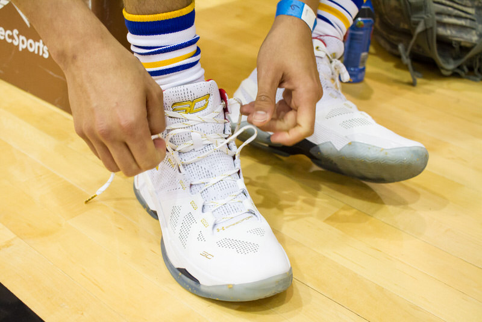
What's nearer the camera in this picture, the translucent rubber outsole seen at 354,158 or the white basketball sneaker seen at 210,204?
The white basketball sneaker.
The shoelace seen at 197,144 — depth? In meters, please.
0.624 meters.
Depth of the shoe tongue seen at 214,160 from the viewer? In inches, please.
24.9 inches.
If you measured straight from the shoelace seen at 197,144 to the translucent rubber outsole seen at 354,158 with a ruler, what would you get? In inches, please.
7.2 inches.
